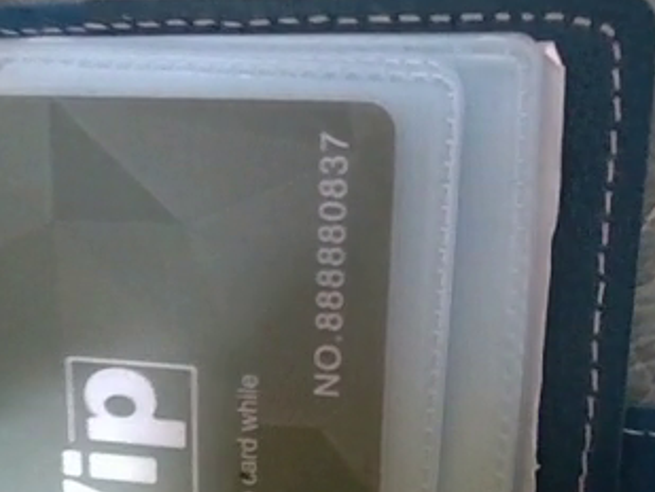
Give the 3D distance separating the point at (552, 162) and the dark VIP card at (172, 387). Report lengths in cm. ~4.6 cm
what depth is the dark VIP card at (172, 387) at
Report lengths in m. ~0.089 m
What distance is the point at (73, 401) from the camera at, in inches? ~3.6 in
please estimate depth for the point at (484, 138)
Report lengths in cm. ~8.1 cm
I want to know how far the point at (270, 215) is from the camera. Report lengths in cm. ~8.5 cm
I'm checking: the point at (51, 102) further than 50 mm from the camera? yes
